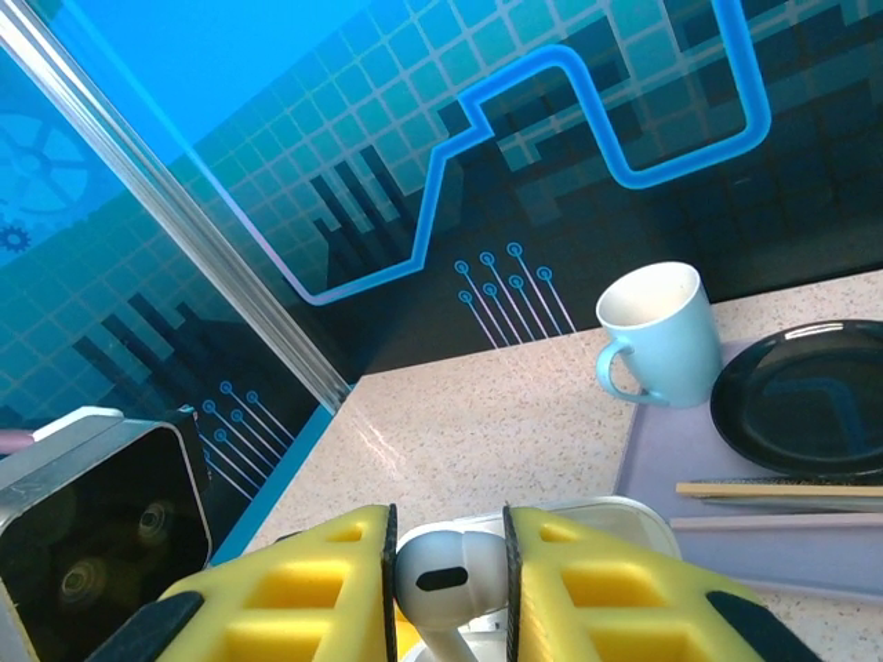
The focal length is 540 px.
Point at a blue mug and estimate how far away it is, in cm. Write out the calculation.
Pixel: (629, 309)
Endpoints: (659, 264), (659, 404)
Size in pixels = 404 - 264 = 140 px
Actual size ≈ 11.8 cm
Depth = focal length · actual size / size in pixels = 540 · 11.8 / 140 = 45.5 cm
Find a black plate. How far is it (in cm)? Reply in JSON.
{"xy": [798, 399], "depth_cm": 38.8}
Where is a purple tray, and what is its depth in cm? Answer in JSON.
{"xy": [676, 444], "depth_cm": 43.1}
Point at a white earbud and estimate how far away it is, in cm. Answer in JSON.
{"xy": [451, 573], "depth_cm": 8.3}
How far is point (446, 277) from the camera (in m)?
0.67
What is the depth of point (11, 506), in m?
0.09
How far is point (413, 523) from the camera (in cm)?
53.3
